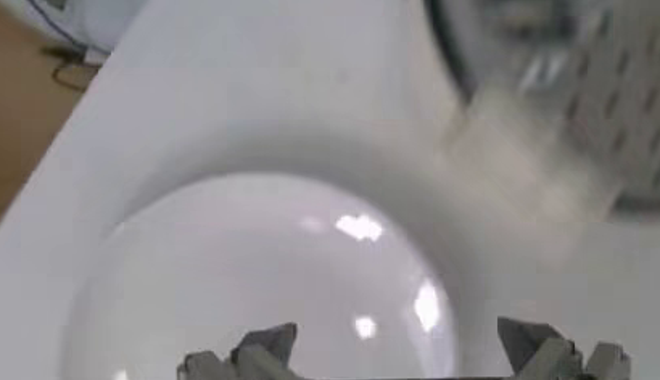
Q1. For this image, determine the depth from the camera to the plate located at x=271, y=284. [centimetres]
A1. About 44.2 cm from the camera.

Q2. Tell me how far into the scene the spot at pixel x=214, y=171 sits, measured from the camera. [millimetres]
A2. Around 445 mm.

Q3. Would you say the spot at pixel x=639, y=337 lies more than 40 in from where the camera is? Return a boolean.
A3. false

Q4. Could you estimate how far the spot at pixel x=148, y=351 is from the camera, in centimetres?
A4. It's about 44.1 cm away.

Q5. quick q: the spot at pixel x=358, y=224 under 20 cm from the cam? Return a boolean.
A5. false

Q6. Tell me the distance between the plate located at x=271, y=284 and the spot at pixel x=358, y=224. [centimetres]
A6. Roughly 8.8 cm.

